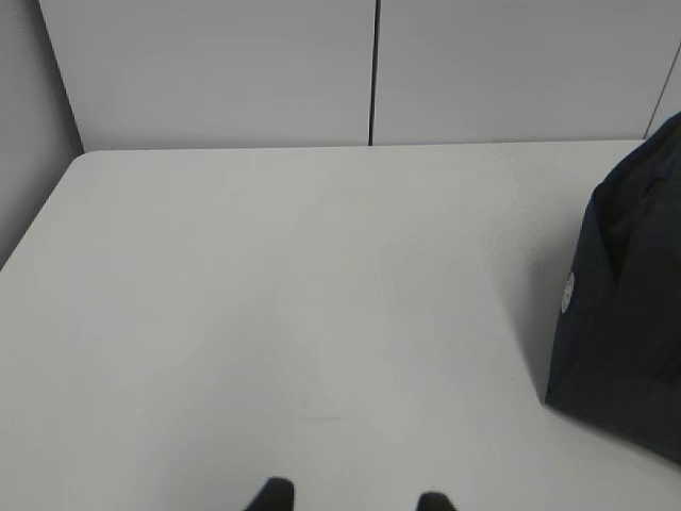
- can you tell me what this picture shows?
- a mostly empty white tabletop with grey panels behind it, a black fabric bag at the right edge and two dark gripper tips at the bottom.
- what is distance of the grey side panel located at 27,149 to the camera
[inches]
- About 24 inches
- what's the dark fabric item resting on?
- it's sitting on the white table.
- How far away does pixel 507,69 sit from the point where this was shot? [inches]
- About 26 inches
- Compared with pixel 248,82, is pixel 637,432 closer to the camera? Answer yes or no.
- Yes
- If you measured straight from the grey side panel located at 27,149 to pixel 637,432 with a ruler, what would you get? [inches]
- About 26 inches
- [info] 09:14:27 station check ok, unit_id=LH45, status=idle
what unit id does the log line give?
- LH45
